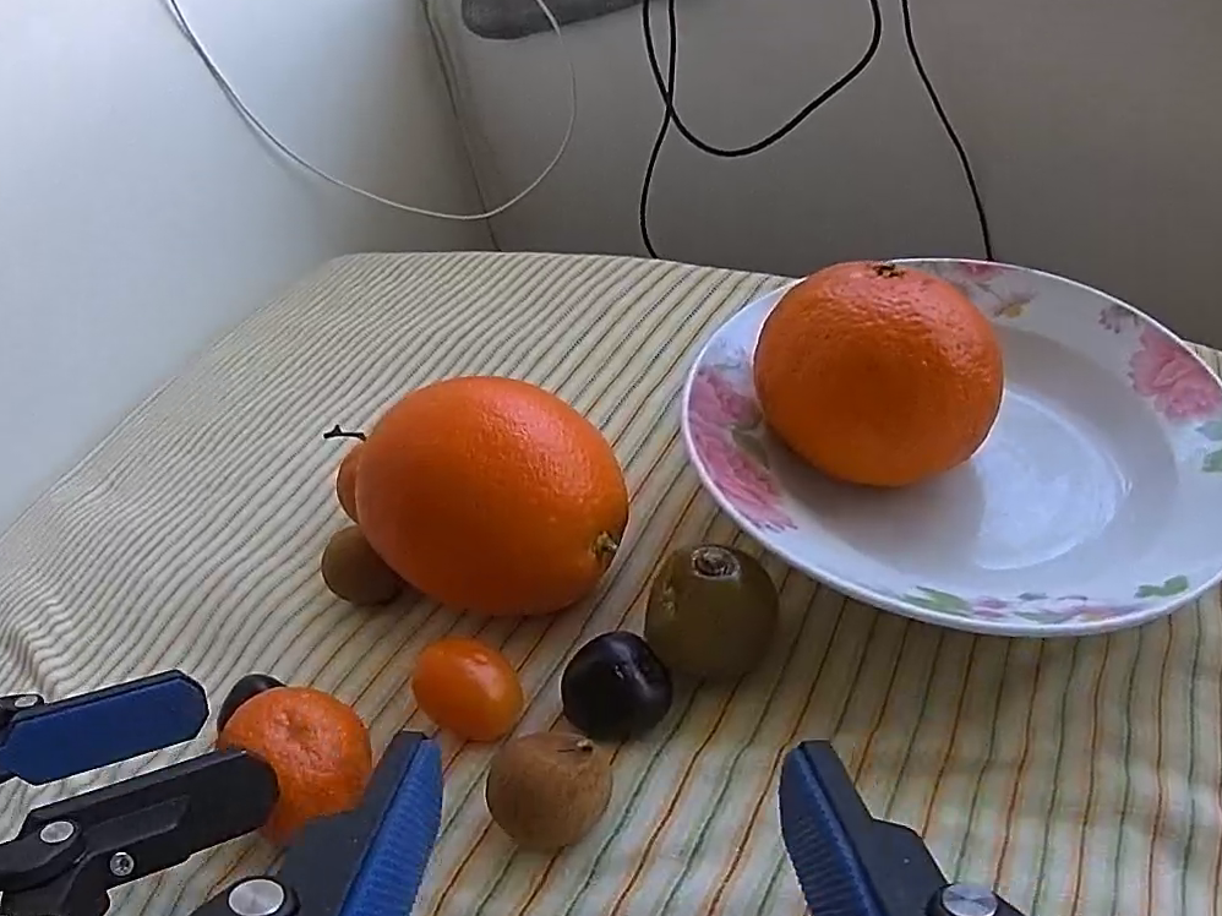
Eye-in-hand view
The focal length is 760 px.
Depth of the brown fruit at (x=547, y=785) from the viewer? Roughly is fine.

0.15 m

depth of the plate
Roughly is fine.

0.19 m

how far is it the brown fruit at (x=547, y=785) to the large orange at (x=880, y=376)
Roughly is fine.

0.13 m

